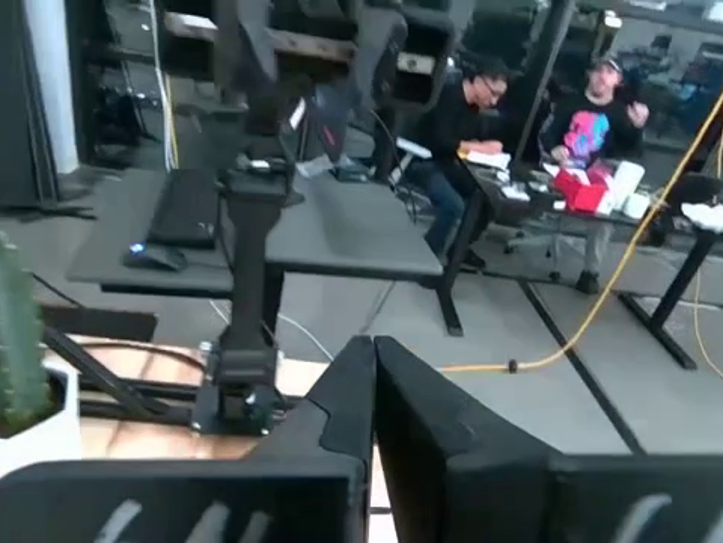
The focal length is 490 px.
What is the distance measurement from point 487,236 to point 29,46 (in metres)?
3.352

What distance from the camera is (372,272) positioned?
3.484 ft

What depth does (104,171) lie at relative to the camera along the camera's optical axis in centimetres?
372.3

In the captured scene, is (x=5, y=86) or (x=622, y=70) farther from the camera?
(x=622, y=70)

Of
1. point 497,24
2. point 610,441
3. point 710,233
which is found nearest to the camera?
point 610,441

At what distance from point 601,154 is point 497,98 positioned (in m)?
0.851

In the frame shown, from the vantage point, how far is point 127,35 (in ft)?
11.067

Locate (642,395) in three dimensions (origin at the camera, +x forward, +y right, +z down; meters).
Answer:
(2.620, 1.463, 0.650)

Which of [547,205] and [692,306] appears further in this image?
[692,306]

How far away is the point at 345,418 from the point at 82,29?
4.090 metres

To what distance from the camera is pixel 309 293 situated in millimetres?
2826

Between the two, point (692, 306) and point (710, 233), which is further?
point (692, 306)

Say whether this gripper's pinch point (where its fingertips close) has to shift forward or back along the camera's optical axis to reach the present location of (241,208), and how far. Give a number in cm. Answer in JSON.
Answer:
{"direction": "forward", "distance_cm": 50.0}

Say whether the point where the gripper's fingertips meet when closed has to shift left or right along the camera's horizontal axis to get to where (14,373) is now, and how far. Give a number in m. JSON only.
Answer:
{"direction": "left", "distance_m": 0.397}

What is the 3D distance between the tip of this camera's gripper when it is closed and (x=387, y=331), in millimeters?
2578

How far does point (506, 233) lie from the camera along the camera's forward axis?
4.015 metres

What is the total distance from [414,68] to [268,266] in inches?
28.92

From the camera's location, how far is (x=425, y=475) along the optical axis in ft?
0.223

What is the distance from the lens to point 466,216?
289.7cm

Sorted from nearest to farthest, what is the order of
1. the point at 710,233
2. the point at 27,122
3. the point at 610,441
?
the point at 610,441 < the point at 710,233 < the point at 27,122

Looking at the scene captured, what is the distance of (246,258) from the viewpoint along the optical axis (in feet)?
2.109

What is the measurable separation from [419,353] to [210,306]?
3.659ft

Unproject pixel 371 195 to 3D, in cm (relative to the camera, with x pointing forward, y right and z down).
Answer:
(140.9, 2.6, -21.8)

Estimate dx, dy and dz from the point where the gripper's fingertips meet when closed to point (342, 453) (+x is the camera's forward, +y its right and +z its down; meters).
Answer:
(-0.051, -0.006, 0.003)

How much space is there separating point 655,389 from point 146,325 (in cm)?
266.4

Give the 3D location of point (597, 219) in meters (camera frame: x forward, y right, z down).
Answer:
(2.434, 1.141, -0.252)

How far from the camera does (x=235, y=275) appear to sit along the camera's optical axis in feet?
2.135
